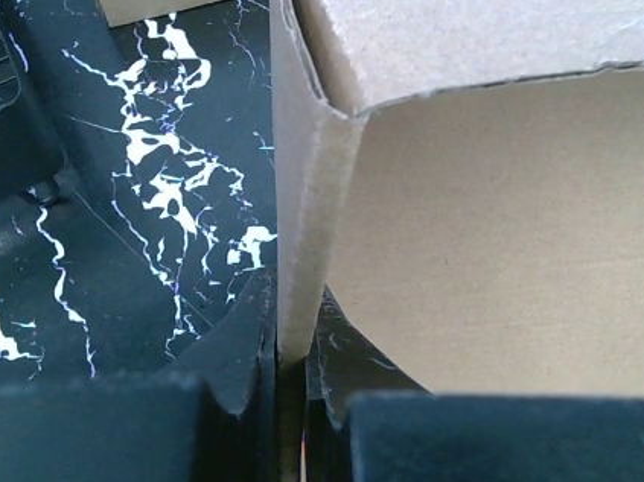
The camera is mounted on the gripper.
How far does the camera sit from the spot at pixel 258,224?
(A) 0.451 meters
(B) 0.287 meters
B
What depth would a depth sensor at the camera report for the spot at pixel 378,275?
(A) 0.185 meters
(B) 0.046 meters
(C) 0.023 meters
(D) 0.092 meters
A
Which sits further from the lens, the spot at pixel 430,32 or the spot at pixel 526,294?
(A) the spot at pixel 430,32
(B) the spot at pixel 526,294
B
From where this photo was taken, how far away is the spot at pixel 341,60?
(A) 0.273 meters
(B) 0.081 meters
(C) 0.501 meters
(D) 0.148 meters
B
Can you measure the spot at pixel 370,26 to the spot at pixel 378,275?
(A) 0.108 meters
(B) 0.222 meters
A
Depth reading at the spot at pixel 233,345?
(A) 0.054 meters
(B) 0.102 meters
B
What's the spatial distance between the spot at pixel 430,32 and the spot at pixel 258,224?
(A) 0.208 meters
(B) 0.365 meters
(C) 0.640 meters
A
